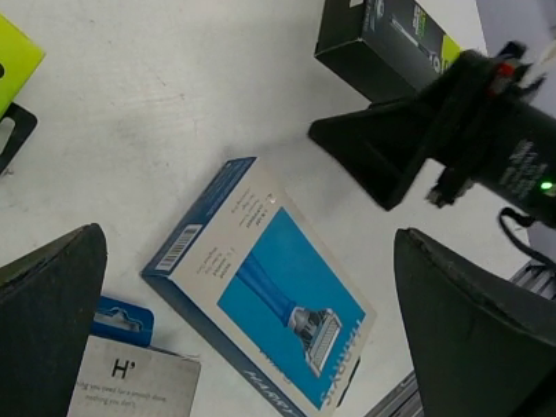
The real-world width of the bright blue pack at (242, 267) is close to 11.4 cm.
